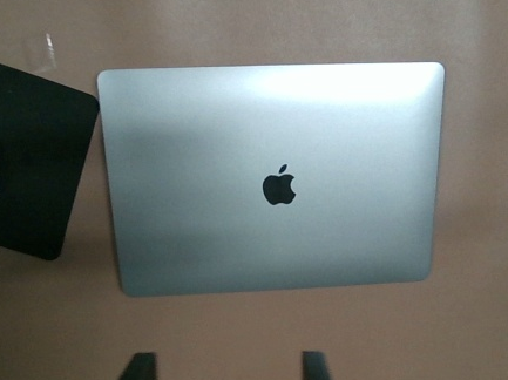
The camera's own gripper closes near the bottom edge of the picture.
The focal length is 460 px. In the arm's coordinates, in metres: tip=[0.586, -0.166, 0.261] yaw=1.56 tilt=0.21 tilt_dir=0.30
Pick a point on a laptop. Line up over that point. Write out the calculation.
Laptop: at (261, 177)
Where the gripper would land: (227, 191)
Gap right in the image ~ 0.030 m
Gap up in the image ~ 0.011 m
Image right, in the arm's axes = (cos(yaw), sin(yaw)) = (cos(1.56), sin(1.56)) = (0.011, 1.000)
Image up, in the arm's axes = (-sin(yaw), cos(yaw)) = (-1.000, 0.011)
Move = gap right * image right + gap up * image up = 0.030 * (0.011, 1.000) + 0.011 * (-1.000, 0.011) = (-0.011, 0.030) m
Goal = tip + move = (0.586, -0.166) + (-0.011, 0.030) = (0.575, -0.136) m
Distance to move = sqrt((-0.011)**2 + 0.030**2) = 0.032 m
Lined up already (within 0.02 m)? 0.032 >= 0.02, so no
